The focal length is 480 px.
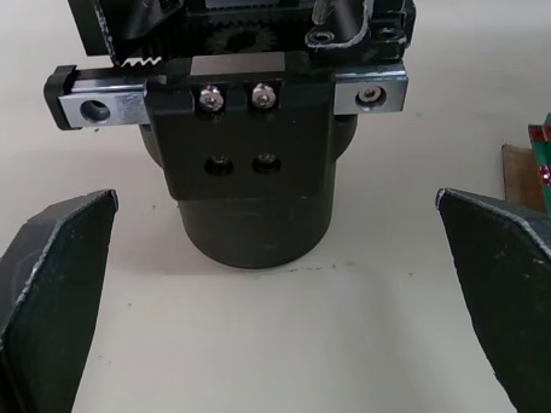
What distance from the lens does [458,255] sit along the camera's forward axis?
9.6cm

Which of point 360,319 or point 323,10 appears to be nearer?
point 323,10

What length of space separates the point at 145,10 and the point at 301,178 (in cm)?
5.3

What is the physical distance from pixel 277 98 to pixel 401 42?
0.087 feet

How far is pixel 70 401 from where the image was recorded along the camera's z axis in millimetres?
76

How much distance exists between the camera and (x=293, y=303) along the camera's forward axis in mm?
130

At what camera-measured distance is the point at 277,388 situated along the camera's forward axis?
0.381ft

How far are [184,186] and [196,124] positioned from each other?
0.017 m

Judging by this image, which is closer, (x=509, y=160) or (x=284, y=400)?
(x=284, y=400)

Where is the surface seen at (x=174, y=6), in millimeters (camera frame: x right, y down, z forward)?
(-24, -47, 106)

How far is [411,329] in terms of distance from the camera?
0.125 m

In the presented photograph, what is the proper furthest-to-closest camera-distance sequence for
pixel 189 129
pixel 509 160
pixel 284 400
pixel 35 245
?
1. pixel 509 160
2. pixel 284 400
3. pixel 189 129
4. pixel 35 245

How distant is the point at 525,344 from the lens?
0.076 metres

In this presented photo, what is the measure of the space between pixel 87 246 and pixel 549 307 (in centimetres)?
7.6

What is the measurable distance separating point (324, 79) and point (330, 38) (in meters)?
0.012

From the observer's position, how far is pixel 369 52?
9.1 centimetres

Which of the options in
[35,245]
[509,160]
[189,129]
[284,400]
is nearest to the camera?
[35,245]

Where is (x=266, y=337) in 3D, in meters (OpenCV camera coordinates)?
(-0.003, 0.033, 0.124)

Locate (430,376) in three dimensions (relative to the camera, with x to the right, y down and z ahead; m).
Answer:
(0.036, 0.040, 0.117)

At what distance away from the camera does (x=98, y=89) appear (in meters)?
0.094

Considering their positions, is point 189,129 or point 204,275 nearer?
point 189,129

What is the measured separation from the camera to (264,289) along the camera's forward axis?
0.133 metres
